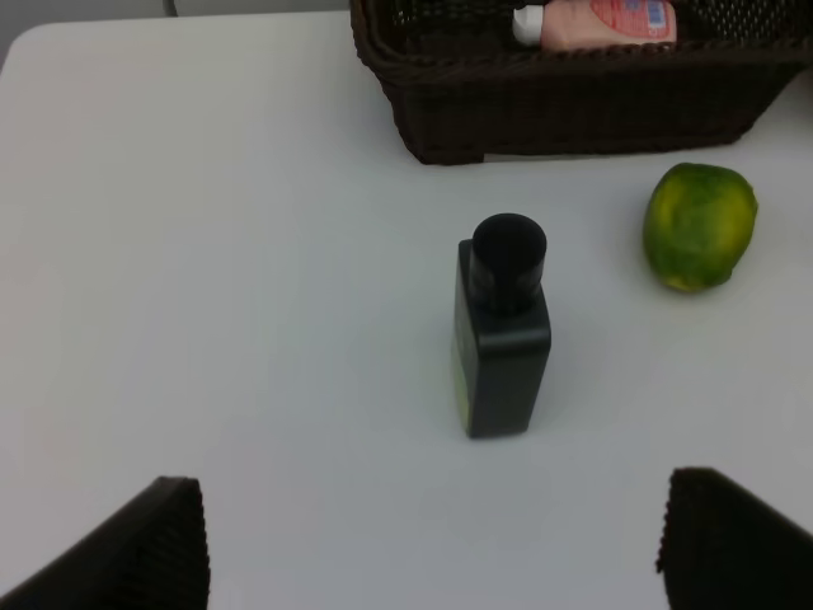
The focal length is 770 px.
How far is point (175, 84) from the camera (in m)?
0.59
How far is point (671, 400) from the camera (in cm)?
43.3
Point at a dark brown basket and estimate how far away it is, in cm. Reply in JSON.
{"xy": [473, 94], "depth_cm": 46.5}
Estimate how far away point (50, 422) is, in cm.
43.1
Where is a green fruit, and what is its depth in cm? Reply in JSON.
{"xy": [701, 212], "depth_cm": 43.8}
